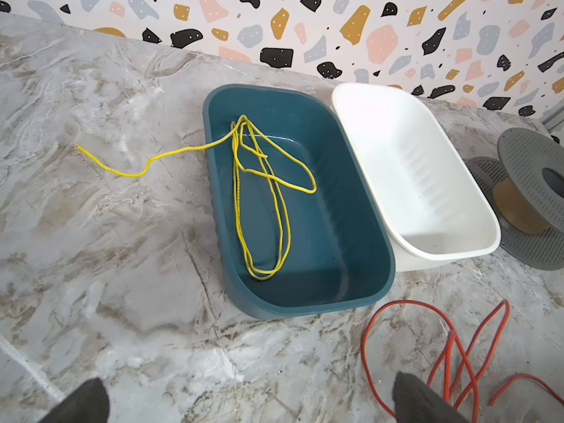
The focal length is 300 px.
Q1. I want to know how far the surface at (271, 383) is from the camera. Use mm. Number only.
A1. 259

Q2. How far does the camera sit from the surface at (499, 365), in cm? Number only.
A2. 35.9

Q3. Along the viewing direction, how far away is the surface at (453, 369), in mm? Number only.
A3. 335

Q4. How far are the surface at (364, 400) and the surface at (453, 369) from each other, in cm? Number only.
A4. 11.9

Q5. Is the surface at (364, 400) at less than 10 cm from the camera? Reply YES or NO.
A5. NO.

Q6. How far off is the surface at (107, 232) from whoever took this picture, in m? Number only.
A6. 0.270

